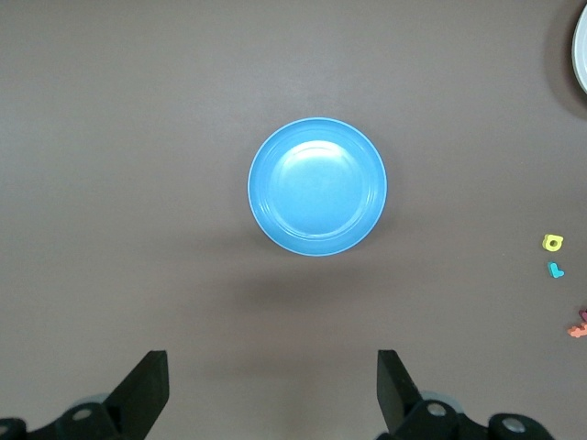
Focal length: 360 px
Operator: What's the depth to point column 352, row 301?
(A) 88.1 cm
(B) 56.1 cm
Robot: B
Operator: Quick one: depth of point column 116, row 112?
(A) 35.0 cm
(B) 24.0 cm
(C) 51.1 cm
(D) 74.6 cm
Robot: C
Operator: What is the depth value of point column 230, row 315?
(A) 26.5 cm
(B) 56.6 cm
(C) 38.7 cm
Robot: B
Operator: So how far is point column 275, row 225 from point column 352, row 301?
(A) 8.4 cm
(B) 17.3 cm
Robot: B
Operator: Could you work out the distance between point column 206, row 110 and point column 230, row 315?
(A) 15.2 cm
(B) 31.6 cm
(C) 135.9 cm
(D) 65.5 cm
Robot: B
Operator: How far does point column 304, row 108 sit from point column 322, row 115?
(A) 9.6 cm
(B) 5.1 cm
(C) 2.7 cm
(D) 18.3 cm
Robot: C
